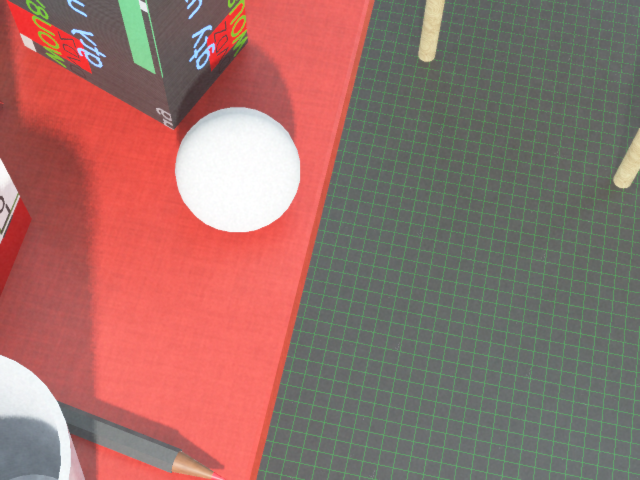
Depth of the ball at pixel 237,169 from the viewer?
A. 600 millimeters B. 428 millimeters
B
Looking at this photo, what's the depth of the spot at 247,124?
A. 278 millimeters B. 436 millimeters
B
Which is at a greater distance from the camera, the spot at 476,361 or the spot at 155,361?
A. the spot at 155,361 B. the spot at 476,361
B
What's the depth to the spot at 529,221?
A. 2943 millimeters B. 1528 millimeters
B
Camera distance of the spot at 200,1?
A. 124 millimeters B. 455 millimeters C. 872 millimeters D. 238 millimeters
B
